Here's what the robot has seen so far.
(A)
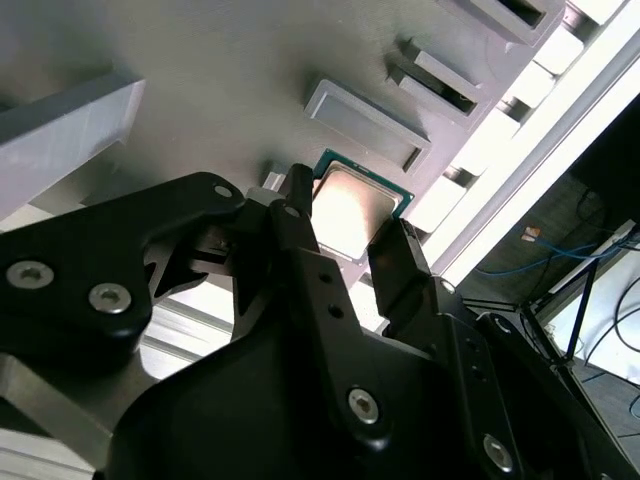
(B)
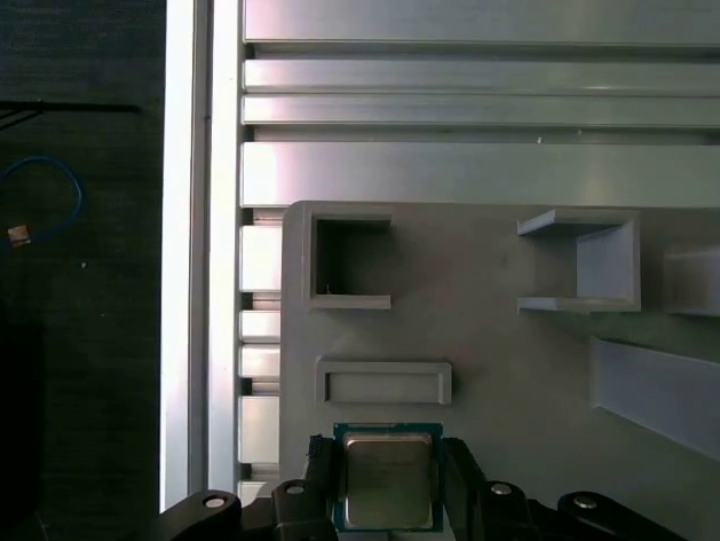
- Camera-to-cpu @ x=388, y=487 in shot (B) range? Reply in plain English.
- The estimated depth of the cpu @ x=388, y=487 in shot (B) from the camera is 14.3 cm.
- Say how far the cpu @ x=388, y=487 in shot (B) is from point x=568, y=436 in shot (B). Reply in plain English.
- The cpu @ x=388, y=487 in shot (B) and point x=568, y=436 in shot (B) sit about 10.6 cm from each other.
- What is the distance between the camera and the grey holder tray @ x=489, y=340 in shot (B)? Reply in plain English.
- The camera depth at the grey holder tray @ x=489, y=340 in shot (B) is 20.5 cm.
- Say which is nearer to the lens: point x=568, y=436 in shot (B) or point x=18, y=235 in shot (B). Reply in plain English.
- Of point x=568, y=436 in shot (B) and point x=18, y=235 in shot (B), the one in front from the camera's view is point x=568, y=436 in shot (B).
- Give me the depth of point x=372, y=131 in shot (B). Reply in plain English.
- Seen from the camera, point x=372, y=131 in shot (B) lies at a depth of 21.7 cm.
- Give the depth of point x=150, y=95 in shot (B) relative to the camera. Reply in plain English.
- Point x=150, y=95 in shot (B) appears at a camera distance of 108.1 cm.
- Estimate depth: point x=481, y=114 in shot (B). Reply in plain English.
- Looking through the camera, point x=481, y=114 in shot (B) is about 21.6 cm away.
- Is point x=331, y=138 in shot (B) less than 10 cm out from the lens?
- No.
